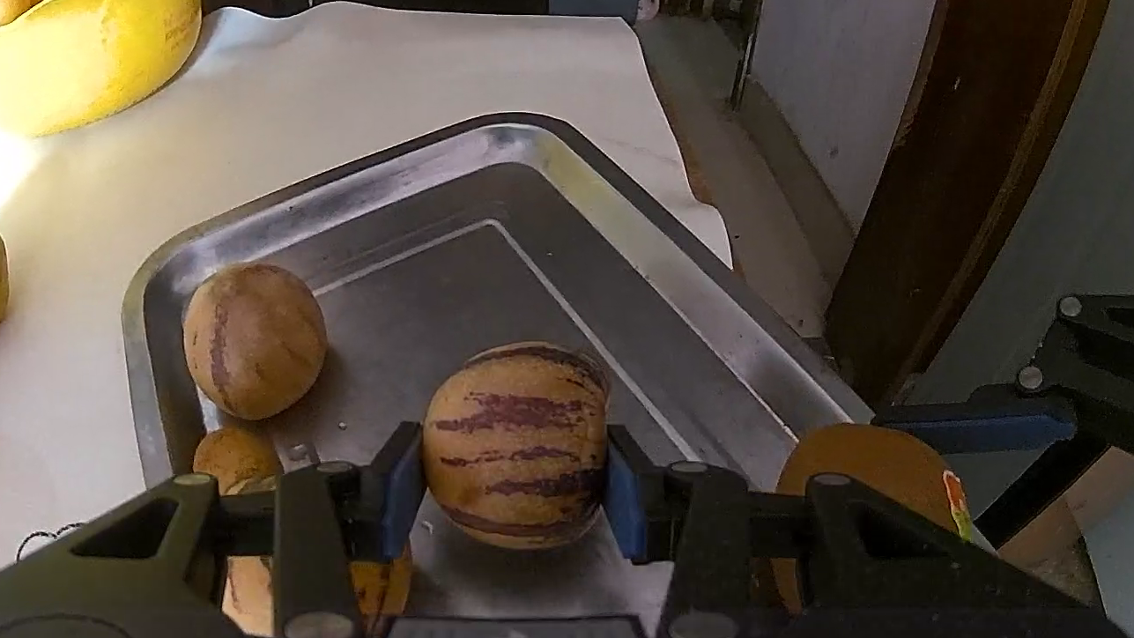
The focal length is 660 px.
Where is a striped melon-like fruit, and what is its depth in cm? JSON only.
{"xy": [516, 444], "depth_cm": 13.4}
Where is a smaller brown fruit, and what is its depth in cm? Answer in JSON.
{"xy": [237, 457], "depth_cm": 16.5}
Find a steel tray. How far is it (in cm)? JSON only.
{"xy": [594, 235], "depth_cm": 25.6}
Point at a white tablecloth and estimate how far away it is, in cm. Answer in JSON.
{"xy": [374, 68], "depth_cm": 38.4}
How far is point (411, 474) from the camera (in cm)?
13.1
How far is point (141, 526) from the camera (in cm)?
8.0
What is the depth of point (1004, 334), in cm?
60.2
